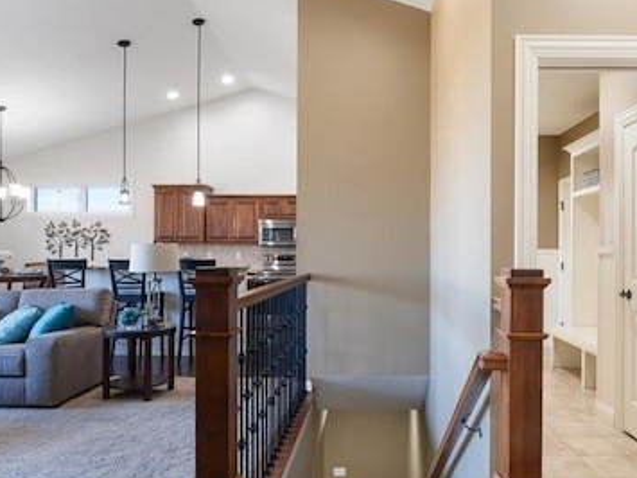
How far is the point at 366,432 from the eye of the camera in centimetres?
484

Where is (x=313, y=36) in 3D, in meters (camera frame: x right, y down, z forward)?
(-0.02, -1.61, 4.17)

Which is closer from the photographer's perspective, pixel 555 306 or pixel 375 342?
pixel 375 342

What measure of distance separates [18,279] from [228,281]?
6.42 m

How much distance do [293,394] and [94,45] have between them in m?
4.43

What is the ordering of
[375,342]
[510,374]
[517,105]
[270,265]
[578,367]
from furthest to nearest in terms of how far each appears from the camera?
[270,265] → [578,367] → [375,342] → [517,105] → [510,374]

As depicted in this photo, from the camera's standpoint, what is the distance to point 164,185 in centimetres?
775

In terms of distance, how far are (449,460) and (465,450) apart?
393mm

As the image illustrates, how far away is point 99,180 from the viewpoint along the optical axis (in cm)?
841

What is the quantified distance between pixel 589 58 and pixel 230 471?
2.22 metres

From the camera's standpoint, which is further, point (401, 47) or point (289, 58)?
point (289, 58)

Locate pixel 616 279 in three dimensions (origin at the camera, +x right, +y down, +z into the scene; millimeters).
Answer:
(2092, 283, 3402)

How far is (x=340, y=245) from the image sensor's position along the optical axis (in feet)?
13.6

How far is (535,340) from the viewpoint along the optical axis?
1673mm

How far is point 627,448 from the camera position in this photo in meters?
3.04

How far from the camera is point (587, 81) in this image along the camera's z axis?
4232mm

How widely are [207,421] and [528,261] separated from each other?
1421mm

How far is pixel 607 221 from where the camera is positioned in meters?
3.77

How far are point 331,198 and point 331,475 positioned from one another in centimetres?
270

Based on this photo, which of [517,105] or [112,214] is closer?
[517,105]

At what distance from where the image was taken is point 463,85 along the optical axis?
2.79 m

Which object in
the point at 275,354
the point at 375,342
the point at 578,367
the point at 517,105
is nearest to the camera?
the point at 517,105

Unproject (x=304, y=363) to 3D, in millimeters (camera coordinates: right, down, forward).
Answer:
(-99, 1001, 4122)
